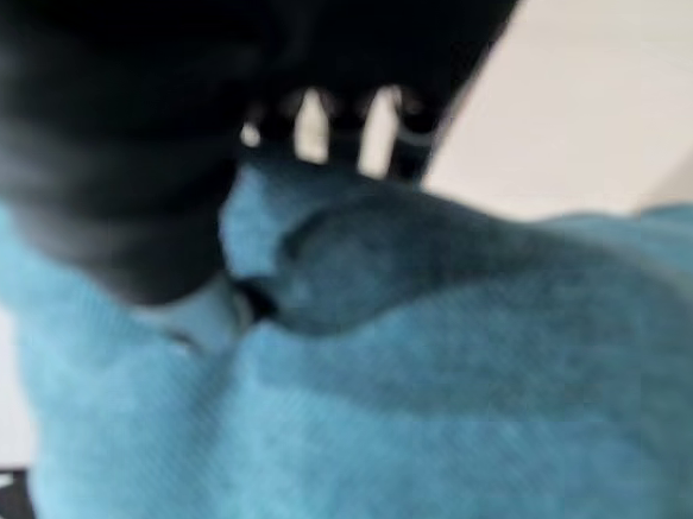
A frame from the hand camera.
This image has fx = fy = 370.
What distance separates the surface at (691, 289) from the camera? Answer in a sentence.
The depth is 103 mm.
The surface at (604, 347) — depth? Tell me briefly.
Roughly 91 mm.
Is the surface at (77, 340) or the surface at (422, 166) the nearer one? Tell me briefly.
The surface at (77, 340), I think.
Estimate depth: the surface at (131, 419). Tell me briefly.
Around 92 mm.
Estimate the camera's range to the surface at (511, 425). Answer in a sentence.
That's 89 mm.
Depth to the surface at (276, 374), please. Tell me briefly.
95 mm, roughly.
